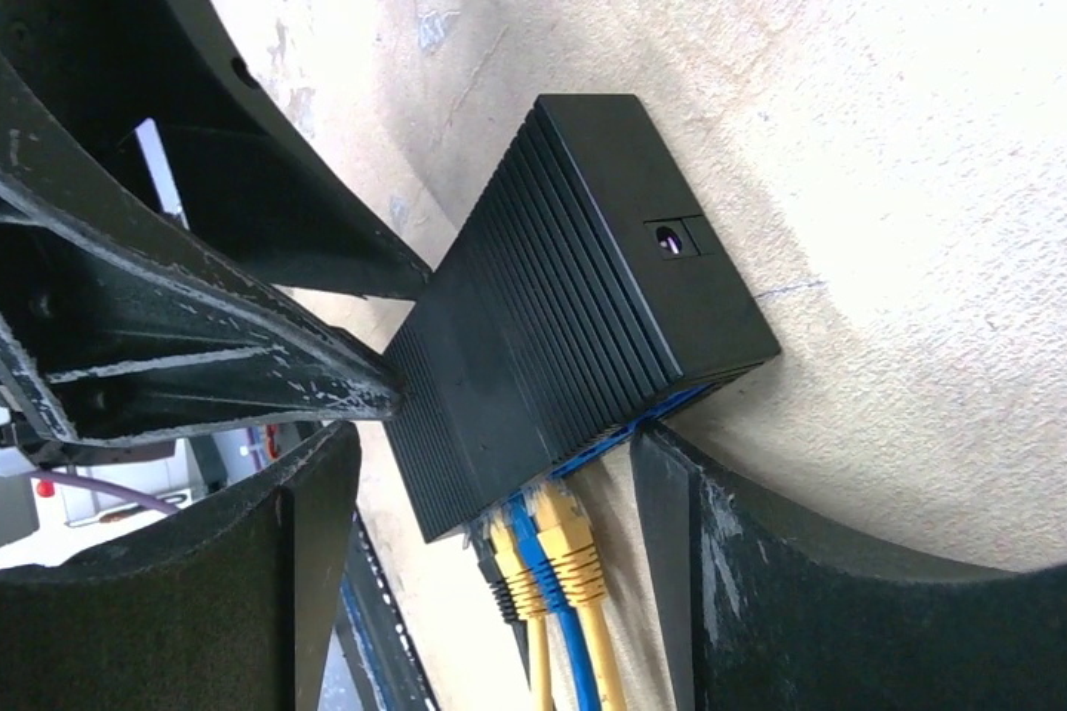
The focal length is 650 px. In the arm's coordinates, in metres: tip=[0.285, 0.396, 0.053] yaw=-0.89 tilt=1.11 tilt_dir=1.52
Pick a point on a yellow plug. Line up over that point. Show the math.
Yellow plug: at (566, 539)
Spot straight below the gripper: (542, 467)
Offset right in the image ≈ -0.004 m
Offset up in the image ≈ -0.024 m
Image right, in the arm's axes = (cos(yaw), sin(yaw)) = (cos(-0.89), sin(-0.89)) = (0.629, -0.777)
Image up, in the arm's axes = (-sin(yaw), cos(yaw)) = (0.777, 0.629)
Move = offset right · image right + offset up · image up = -0.004 · (0.629, -0.777) + (-0.024) · (0.777, 0.629) = (-0.021, -0.012) m
Goal = tip + move = (0.285, 0.396) + (-0.021, -0.012) = (0.264, 0.384) m
Length of the move = √((-0.021)² + (-0.012)²) = 0.024 m
Already lined up (within 0.02 m)? 0.024 ≥ 0.02, so no
